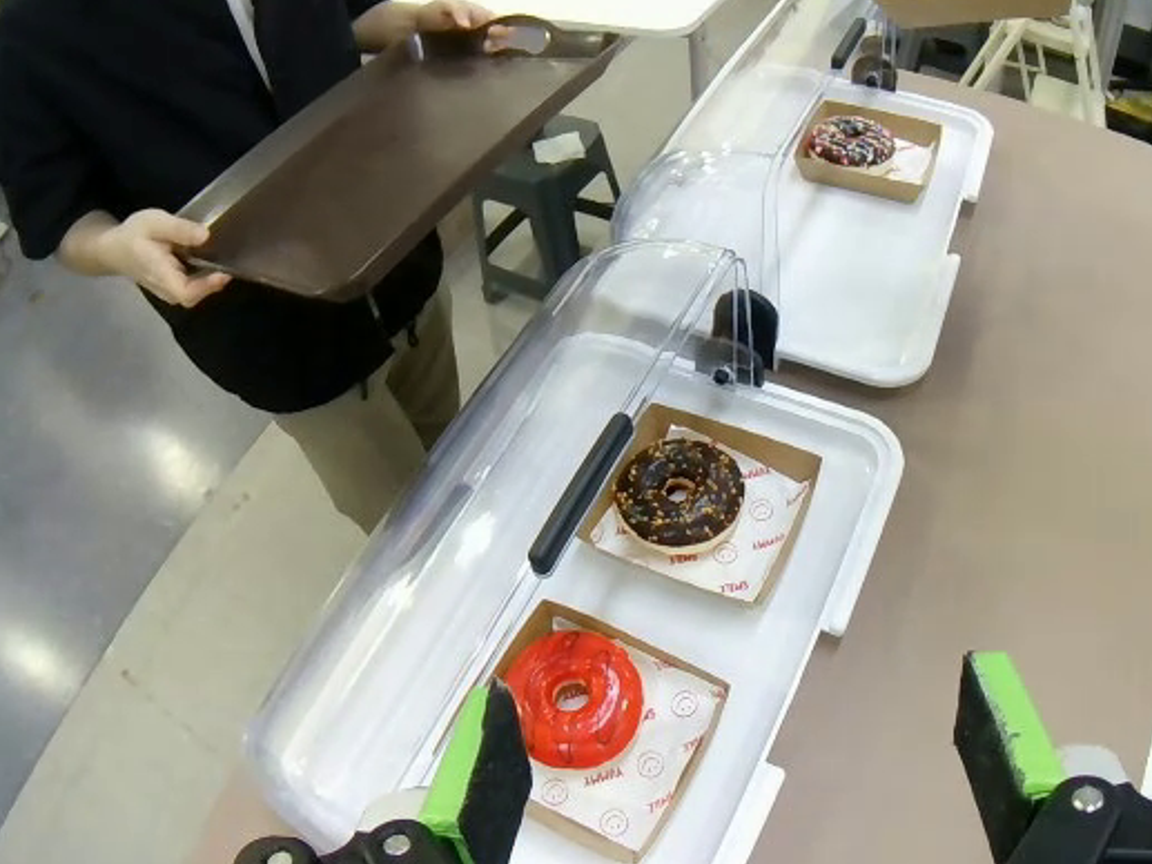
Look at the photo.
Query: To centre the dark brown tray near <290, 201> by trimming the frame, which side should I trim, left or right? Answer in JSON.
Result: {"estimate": "right"}
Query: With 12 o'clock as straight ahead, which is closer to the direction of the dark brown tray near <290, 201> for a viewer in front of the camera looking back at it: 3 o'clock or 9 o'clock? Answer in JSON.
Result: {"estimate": "3 o'clock"}
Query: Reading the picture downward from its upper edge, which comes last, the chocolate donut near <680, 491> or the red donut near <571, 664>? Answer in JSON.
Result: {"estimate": "the red donut"}
